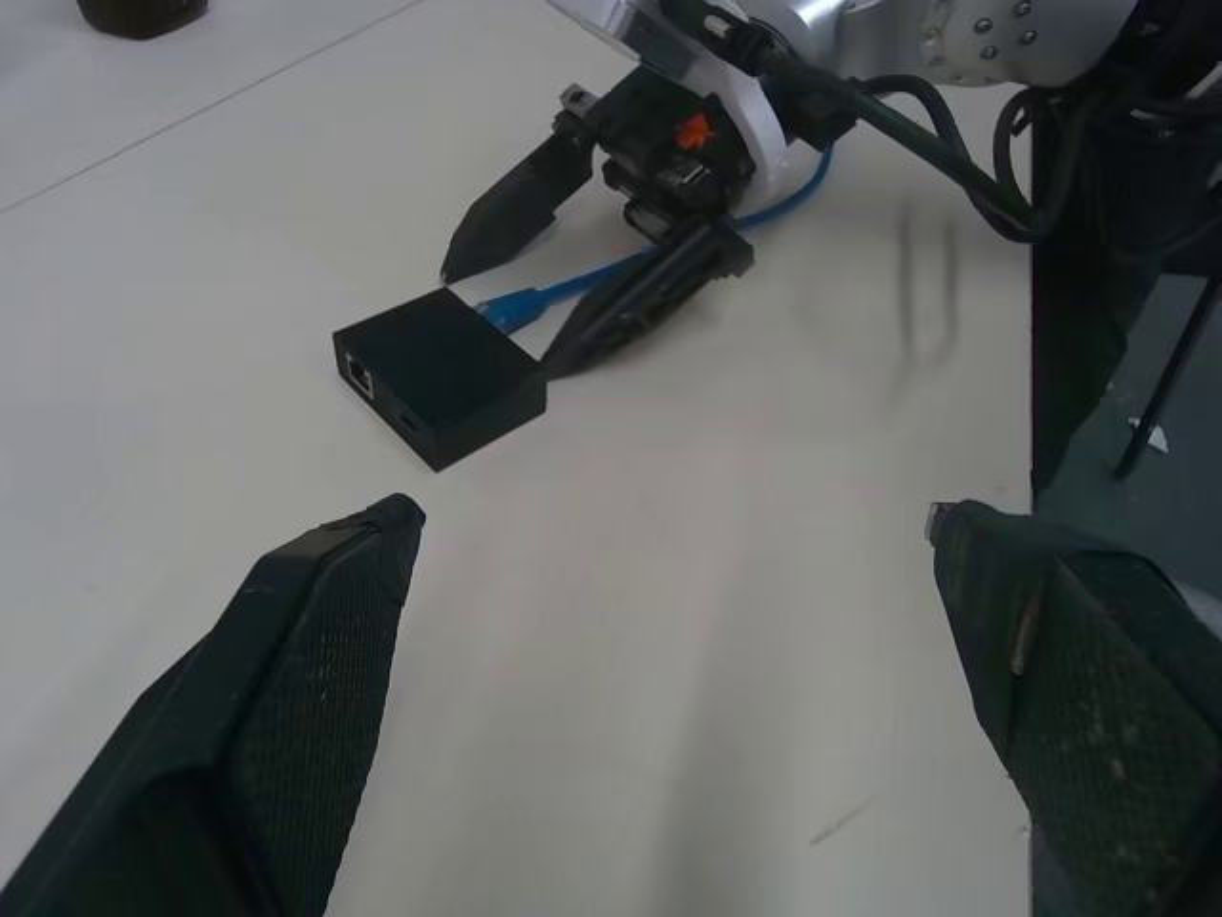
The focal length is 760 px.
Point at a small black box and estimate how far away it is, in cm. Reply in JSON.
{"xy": [440, 373], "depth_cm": 22.3}
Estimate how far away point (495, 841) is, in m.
0.15
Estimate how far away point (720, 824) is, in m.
0.16
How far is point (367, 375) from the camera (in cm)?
22.5
